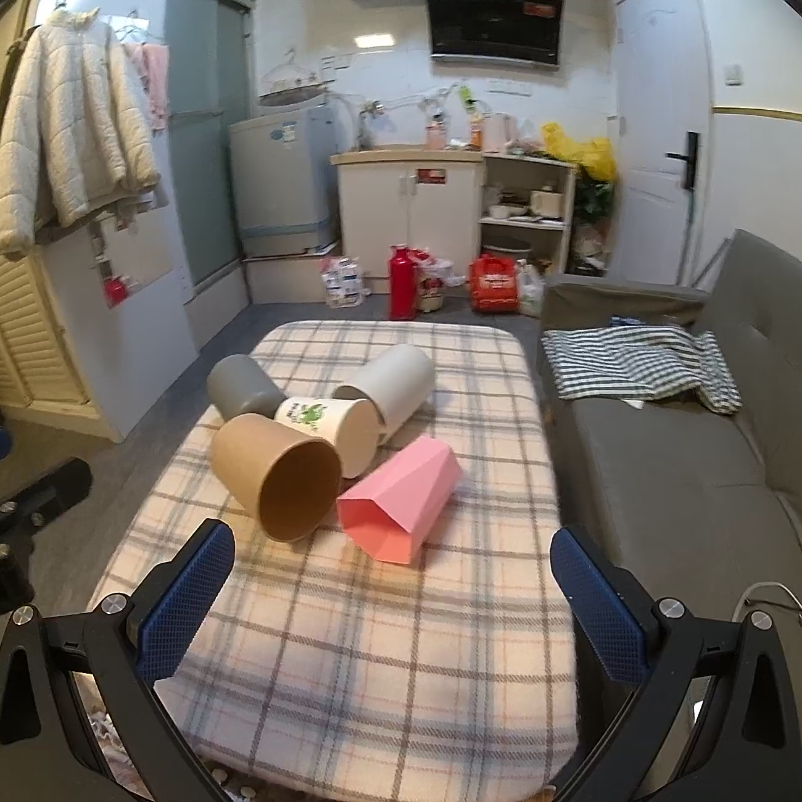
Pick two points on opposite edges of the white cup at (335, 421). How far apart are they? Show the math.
Actual span: about 8.3 cm
Edge pixels: (306, 397), (375, 454)
Apparent span = sqrt((375 - 306)^2 + (454 - 397)^2) = 89 px
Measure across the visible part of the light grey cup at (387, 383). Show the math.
Actual span: about 7.2 cm
Edge pixels: (366, 363), (417, 410)
Apparent span = sqrt((417 - 366)^2 + (410 - 363)^2) = 69 px
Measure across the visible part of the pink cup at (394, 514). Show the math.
Actual span: about 10.5 cm
Edge pixels: (356, 544), (459, 466)
Apparent span = sqrt((459 - 356)^2 + (544 - 466)^2) = 129 px
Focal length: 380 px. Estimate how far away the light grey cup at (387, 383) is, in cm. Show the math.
Distance from the camera = focal length * actual span / apparent span = 380 * 7.2 / 69 = 39.7 cm
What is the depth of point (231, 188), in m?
1.670
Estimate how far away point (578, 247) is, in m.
1.886
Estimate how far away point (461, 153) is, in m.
1.492
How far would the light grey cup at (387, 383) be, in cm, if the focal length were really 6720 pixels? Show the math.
Distance from the camera = focal length * actual span / apparent span = 6720 * 7.2 / 69 = 701.2 cm
